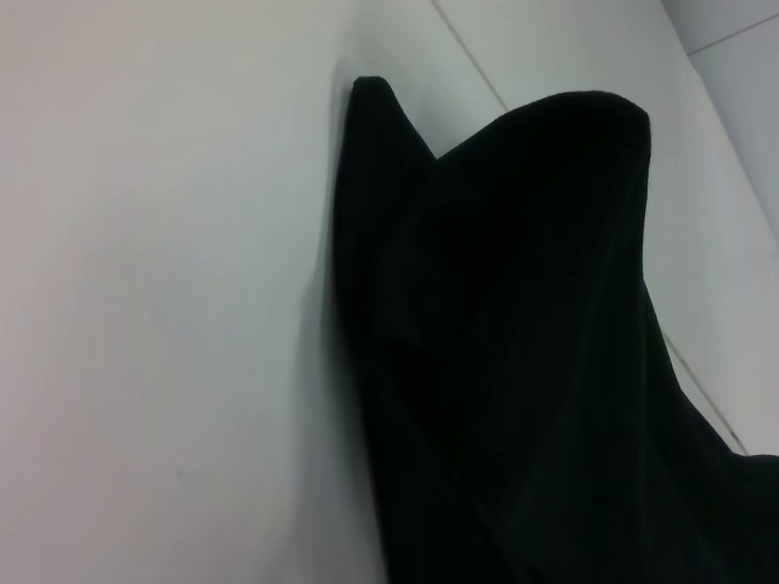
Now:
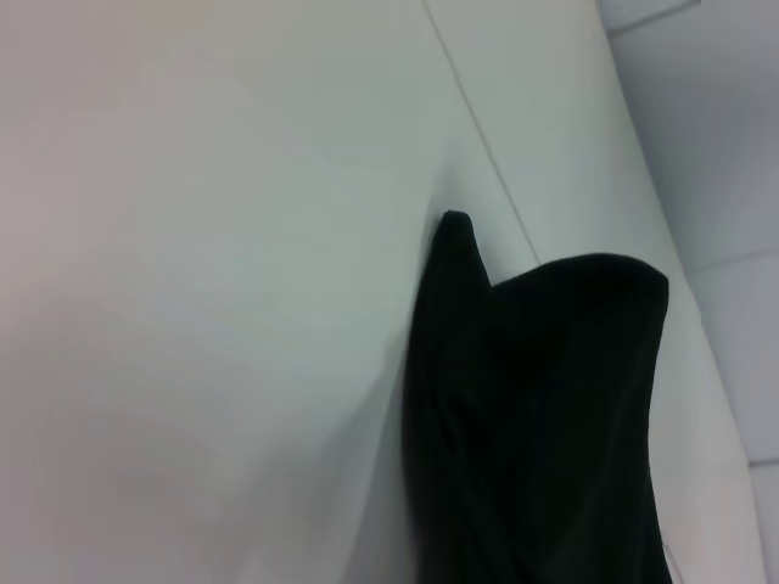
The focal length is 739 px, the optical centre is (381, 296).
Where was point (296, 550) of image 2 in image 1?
[63, 539]
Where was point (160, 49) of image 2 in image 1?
out of view
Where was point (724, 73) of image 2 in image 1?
out of view
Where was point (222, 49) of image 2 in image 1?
out of view
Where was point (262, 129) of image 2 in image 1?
out of view
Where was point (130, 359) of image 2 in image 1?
out of view
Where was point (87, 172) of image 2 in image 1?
out of view
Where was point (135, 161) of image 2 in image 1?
out of view
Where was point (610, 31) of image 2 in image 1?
out of view
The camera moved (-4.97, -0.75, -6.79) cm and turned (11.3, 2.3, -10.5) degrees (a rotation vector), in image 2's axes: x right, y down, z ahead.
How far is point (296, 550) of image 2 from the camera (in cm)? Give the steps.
In image 1: (63, 539)
Lens distortion: small
Without the rotation = (63, 539) rotated by (-11.3, -2.3, 10.5) degrees = (-59, 646)
Disparity in x = -59 - 296 = -355 px
Pixels from centre = -59 - 381 = -440 px
Depth = (focal length · move right - pixels from centre · move ahead) / disparity = (739 · (-4.97) - (-440) · (-6.79)) / (-355) = (-3672.83 - 2987.6) / (-355) = -6660.43 / (-355) = 18.8 cm
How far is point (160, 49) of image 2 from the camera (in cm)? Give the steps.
In image 1: out of view, so can't triangulate
Depth by eye ≈ 18.5 cm
